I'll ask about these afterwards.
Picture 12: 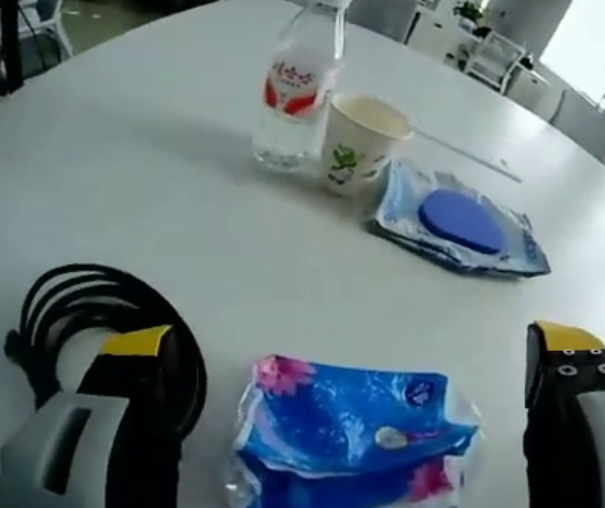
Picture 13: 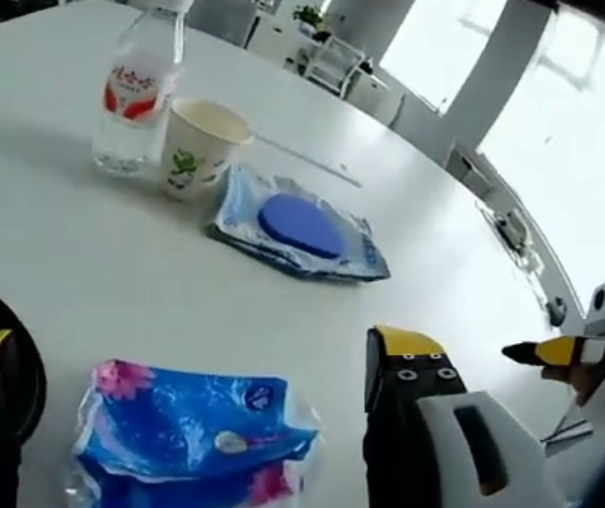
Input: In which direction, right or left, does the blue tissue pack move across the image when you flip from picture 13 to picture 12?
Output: Right
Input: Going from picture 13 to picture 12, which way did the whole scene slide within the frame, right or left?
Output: Right
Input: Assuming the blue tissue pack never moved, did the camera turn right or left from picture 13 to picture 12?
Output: Left
